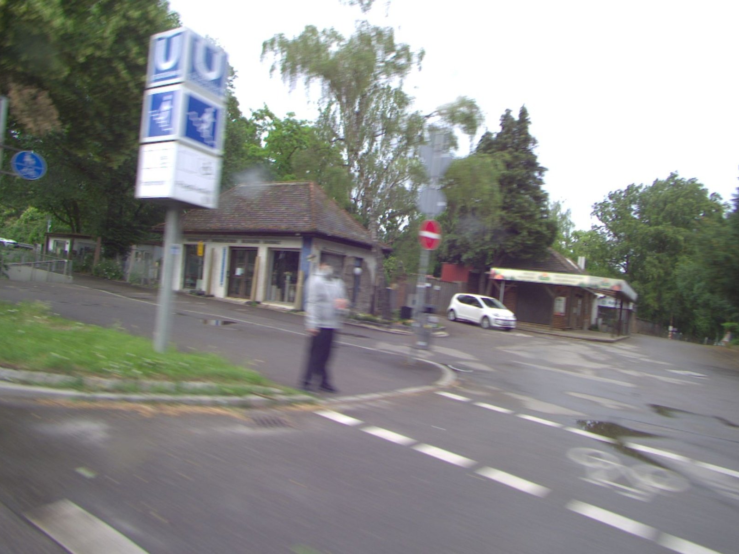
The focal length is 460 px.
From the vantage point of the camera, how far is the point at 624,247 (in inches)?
2056

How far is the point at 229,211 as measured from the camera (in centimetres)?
2307

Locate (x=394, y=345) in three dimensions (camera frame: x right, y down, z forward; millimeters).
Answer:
(716, 1866, 12842)

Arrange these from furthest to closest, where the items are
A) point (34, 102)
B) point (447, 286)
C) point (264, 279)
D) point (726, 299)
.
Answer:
point (726, 299) → point (447, 286) → point (264, 279) → point (34, 102)

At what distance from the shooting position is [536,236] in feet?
78.9

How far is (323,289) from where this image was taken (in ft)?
19.7

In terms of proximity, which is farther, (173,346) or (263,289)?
(263,289)

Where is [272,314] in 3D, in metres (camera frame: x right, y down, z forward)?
(-3.68, 1.37, 17.44)

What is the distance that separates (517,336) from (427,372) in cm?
1177

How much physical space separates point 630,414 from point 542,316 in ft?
63.5

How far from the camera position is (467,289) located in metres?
26.6

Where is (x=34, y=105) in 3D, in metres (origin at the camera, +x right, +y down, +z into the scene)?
(-5.64, -2.77, 8.04)

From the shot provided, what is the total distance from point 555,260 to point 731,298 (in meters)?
18.6

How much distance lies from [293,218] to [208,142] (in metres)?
13.9

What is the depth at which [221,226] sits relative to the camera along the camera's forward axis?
21607 millimetres

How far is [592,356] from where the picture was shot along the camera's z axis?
593 inches

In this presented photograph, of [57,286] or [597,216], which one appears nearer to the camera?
[57,286]

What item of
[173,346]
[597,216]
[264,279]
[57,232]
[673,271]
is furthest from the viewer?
[597,216]

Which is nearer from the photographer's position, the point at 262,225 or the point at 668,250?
the point at 262,225

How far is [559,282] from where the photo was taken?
22725 mm

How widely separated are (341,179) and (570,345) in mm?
10911

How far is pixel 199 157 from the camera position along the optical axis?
6230 millimetres

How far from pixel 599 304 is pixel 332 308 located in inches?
1442
